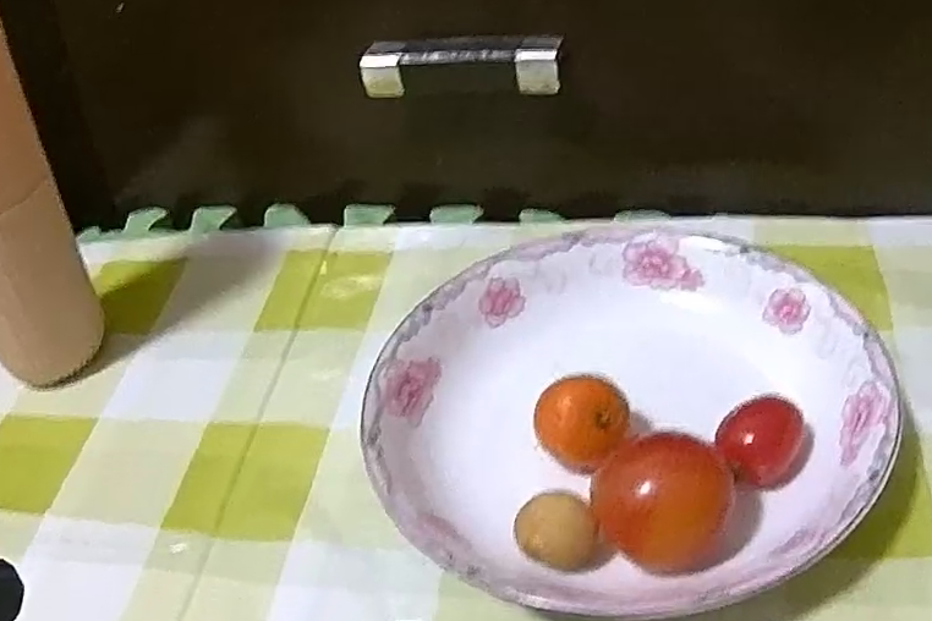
Hey, how wide's the larger round red tomato at 664,490, in inches?

1.6

Hey, how wide's the pale tan round fruit at 555,528, in inches?

1.0

Tell me the distance between the small oval red tomato at 760,434 and the larger round red tomato at 664,490. I need it in inches.

1.9

